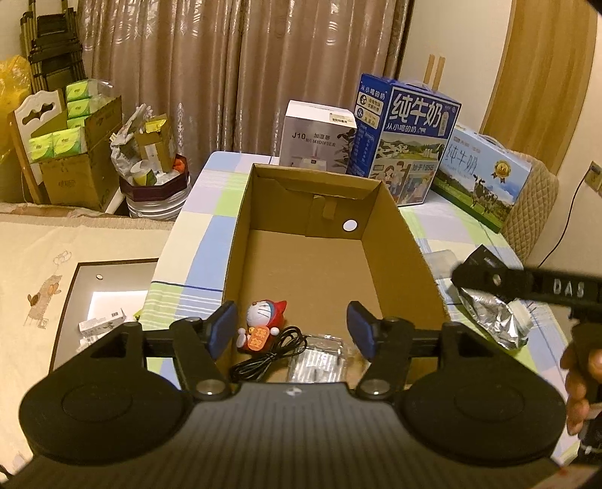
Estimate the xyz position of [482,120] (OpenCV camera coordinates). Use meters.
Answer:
(0.578, -0.357, 0.661)

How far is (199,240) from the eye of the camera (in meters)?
0.46

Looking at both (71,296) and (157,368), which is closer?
(157,368)

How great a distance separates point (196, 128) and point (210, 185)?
1111 millimetres

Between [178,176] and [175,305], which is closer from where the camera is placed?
[175,305]

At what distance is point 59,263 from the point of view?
66.2cm

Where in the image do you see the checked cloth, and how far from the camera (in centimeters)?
(211,226), 48.5 centimeters

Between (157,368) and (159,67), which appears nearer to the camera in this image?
(157,368)

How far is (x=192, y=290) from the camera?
37.5 cm

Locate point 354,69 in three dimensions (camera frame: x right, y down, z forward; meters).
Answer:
(0.319, -0.892, 1.274)

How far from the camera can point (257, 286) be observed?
401mm

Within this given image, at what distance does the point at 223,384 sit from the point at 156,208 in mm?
1089

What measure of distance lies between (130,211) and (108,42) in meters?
1.11

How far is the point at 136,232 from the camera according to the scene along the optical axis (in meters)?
0.82

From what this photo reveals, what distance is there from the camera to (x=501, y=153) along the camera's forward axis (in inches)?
21.38

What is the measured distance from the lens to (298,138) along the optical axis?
497mm

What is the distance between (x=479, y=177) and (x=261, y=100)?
3.957 ft

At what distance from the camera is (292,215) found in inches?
18.64
